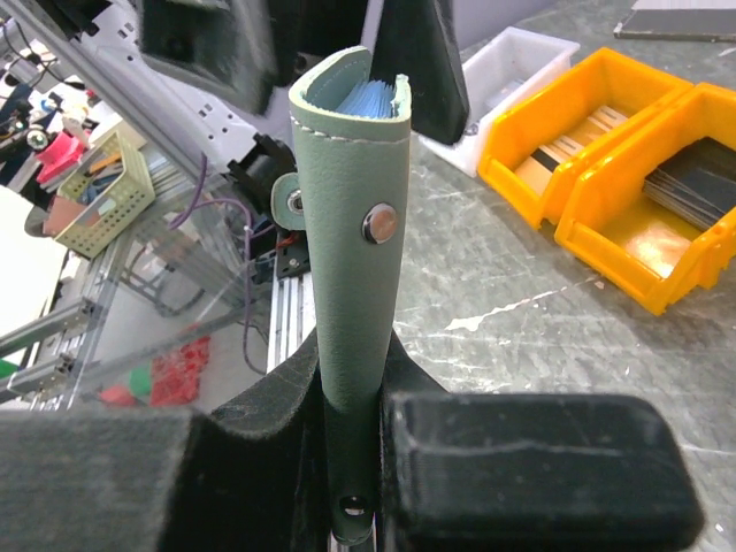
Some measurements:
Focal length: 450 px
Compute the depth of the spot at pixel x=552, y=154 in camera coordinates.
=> around 51 centimeters
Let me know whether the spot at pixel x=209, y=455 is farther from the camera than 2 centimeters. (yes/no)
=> yes
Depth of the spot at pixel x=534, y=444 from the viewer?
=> around 3 centimeters
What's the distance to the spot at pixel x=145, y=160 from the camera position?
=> around 110 centimeters
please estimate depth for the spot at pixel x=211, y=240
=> around 83 centimeters
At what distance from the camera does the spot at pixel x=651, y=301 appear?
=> around 36 centimeters
